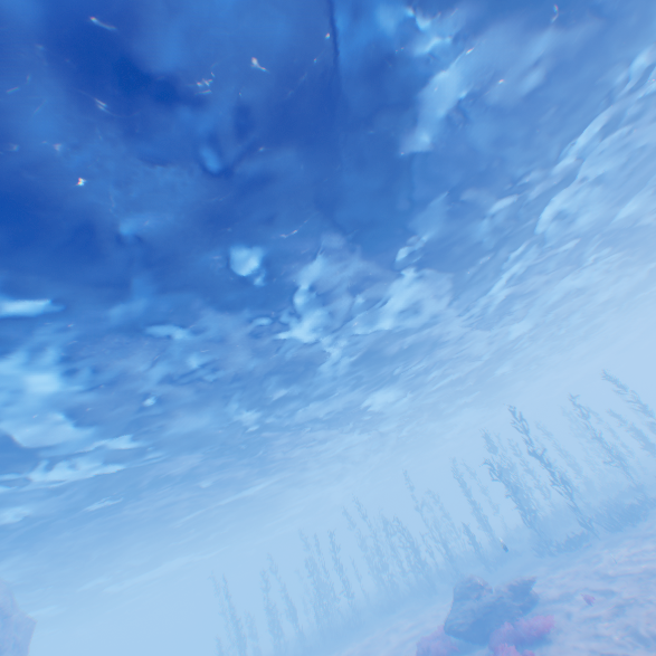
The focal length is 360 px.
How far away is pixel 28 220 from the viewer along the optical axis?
7625 mm

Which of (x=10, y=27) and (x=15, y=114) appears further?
(x=15, y=114)

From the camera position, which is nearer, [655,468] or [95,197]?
[95,197]

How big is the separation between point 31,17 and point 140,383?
1059 cm

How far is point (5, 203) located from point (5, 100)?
201 centimetres

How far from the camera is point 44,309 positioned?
30.8ft

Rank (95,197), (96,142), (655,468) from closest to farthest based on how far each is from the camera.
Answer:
1. (96,142)
2. (95,197)
3. (655,468)

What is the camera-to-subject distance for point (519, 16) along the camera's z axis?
8219 millimetres

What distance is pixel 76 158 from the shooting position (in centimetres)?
710

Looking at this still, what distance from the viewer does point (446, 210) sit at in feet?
41.1

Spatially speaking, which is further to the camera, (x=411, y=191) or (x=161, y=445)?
(x=161, y=445)

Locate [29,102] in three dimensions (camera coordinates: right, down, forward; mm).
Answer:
(-4937, -3734, 6225)

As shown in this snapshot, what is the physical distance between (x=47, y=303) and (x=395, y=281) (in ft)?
37.1

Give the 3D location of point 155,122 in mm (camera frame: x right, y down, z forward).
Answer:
(-3302, -3950, 7133)

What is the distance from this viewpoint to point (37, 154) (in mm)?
6821

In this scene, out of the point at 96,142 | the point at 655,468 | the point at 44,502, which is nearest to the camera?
the point at 96,142

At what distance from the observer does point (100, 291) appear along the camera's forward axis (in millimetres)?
9603

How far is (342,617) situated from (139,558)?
20.9m

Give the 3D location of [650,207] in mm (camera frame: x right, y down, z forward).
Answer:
(17420, -6484, 18890)

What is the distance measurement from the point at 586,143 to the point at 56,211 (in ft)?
53.1

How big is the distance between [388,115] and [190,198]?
5182 millimetres

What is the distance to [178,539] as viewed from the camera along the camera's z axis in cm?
3571

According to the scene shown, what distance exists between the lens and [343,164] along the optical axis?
9.48m
